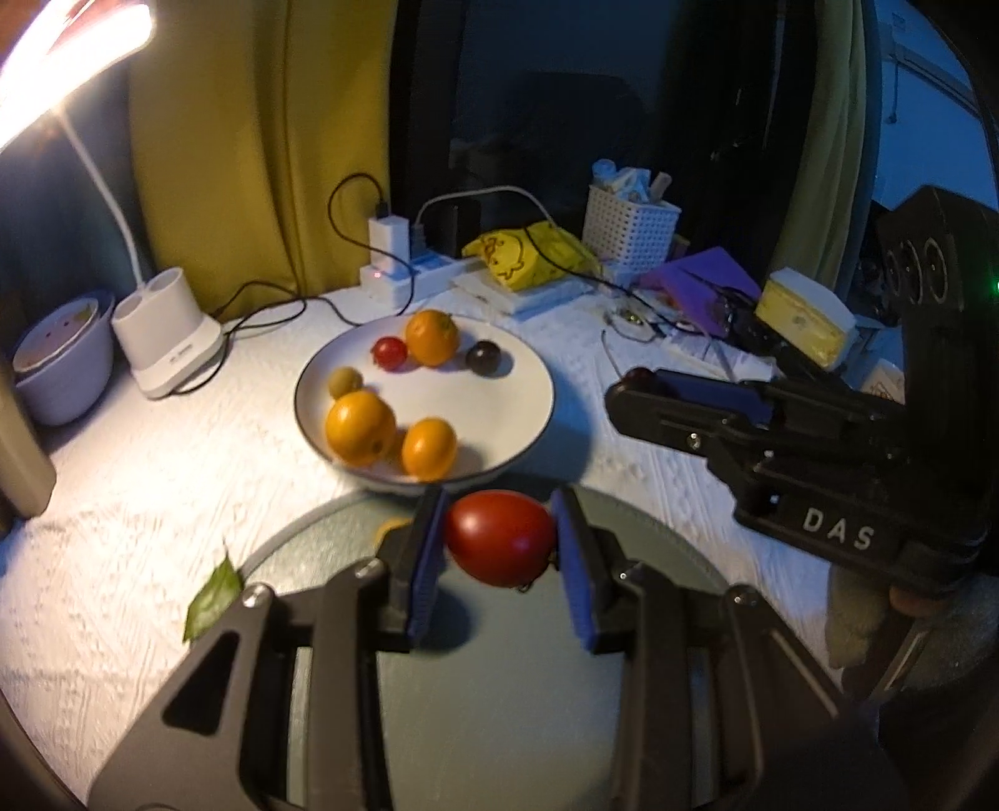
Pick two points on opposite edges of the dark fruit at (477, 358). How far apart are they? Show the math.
Real size ≈ 2.9 cm
Endpoints: (464, 358), (502, 358)
Size in the image = 502 - 464 = 38 px
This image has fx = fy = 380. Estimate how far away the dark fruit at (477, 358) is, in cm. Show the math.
Depth = focal length * real size / size in the image = 380 * 2.9 / 38 = 29.0 cm
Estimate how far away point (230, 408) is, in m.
0.250
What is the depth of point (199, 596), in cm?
14.2
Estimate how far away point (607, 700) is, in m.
0.137
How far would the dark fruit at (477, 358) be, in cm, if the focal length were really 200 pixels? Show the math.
Depth = focal length * real size / size in the image = 200 * 2.9 / 38 = 15.3 cm
